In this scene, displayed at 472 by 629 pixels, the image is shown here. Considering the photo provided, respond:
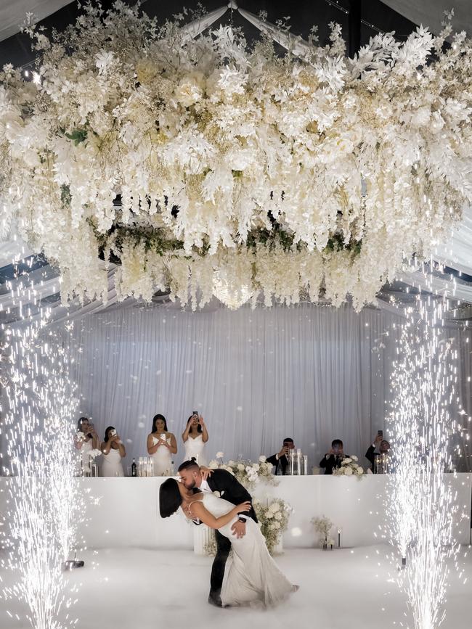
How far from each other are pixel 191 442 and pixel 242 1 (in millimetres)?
5442

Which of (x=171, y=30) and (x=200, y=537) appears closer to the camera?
(x=171, y=30)

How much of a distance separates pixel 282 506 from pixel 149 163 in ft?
14.7

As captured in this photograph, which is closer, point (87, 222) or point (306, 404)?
point (87, 222)

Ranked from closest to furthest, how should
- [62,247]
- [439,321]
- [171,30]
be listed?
[171,30]
[62,247]
[439,321]

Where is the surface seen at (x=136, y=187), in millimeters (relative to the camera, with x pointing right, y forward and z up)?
(-416, 2738, 530)

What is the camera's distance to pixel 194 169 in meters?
2.59

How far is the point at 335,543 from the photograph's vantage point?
672cm

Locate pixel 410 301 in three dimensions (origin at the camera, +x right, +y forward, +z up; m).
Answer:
(2.08, 7.84, 0.16)

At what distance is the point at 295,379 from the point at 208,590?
4.17m

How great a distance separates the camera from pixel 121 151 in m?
2.57

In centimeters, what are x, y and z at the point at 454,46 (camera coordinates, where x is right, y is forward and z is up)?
(73, 219, 90)

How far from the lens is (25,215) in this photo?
3.13 meters

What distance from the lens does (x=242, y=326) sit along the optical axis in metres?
9.09

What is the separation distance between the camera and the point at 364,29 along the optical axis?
2824 millimetres

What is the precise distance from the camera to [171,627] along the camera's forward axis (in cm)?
432

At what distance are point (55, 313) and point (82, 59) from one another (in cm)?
524

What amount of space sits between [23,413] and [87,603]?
398 centimetres

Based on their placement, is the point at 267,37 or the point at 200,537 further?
the point at 200,537

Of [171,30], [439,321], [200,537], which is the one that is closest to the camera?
[171,30]

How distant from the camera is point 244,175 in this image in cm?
276

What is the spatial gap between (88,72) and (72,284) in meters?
2.57

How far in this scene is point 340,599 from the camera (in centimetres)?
493
